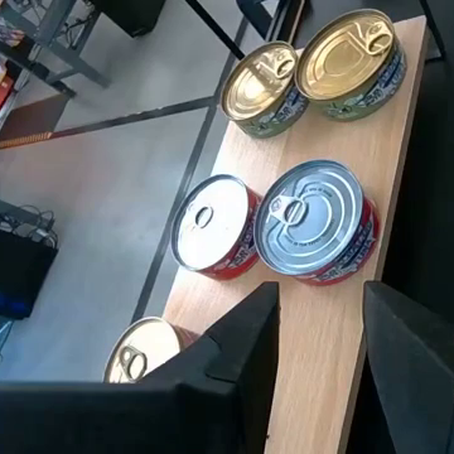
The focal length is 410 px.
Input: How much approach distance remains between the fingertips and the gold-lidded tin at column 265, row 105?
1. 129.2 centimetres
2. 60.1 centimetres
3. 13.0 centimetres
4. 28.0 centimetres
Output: 4.
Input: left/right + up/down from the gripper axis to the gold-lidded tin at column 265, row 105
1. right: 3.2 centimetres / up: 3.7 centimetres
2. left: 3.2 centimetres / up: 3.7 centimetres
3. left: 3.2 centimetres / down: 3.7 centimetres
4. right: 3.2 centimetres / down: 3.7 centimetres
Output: 2.
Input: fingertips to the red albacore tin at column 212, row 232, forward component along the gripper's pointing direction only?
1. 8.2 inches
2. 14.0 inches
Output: 1.
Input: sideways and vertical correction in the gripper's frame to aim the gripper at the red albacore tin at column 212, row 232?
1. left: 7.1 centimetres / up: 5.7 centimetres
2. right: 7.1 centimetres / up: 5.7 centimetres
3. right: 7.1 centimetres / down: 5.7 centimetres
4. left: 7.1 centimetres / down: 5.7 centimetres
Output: 4.
